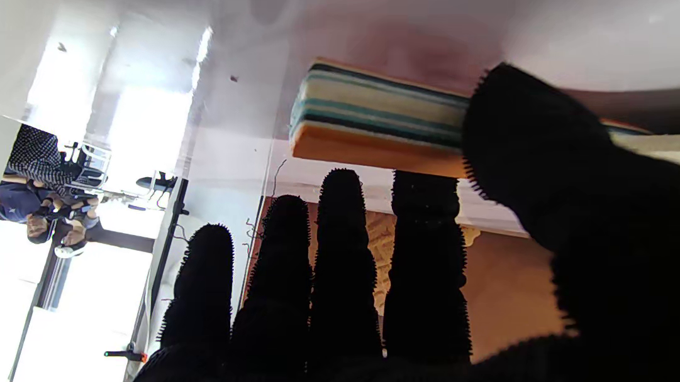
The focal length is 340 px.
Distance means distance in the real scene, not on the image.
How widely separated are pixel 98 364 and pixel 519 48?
3890mm

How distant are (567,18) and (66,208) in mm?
3890

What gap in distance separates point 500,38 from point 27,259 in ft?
13.783

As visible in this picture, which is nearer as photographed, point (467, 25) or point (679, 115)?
point (467, 25)

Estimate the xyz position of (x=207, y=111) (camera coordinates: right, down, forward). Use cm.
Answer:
(-6.1, -3.7, 15.4)

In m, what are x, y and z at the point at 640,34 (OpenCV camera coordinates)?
(0.058, -0.030, 0.068)

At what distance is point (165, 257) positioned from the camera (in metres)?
1.007

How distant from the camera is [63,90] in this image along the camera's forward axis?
0.154 metres

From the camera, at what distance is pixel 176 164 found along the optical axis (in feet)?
1.036

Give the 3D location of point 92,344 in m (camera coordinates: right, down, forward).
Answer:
(-2.204, 1.370, 2.985)

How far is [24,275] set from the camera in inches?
117.77

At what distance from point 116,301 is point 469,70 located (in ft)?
12.419

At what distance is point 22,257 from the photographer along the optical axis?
3035 mm

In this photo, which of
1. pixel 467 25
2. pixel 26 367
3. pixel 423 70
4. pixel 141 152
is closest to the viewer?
pixel 467 25

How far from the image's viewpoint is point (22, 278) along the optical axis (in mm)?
2982

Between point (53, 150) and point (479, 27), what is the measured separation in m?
3.148

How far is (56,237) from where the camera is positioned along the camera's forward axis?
3.032 meters

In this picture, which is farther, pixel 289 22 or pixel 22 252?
pixel 22 252

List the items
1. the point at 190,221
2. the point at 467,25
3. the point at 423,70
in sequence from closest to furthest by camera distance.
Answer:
the point at 467,25, the point at 423,70, the point at 190,221

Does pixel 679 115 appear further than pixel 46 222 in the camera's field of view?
No

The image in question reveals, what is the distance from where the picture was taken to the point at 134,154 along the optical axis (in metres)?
0.294

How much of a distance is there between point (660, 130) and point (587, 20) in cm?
6.2

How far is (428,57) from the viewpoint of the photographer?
8.7 cm
